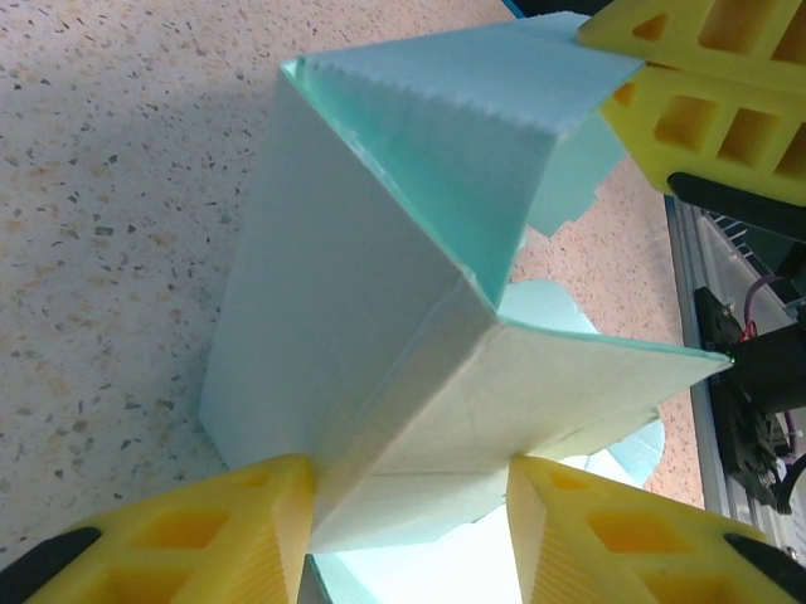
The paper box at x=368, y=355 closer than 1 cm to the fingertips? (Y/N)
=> N.
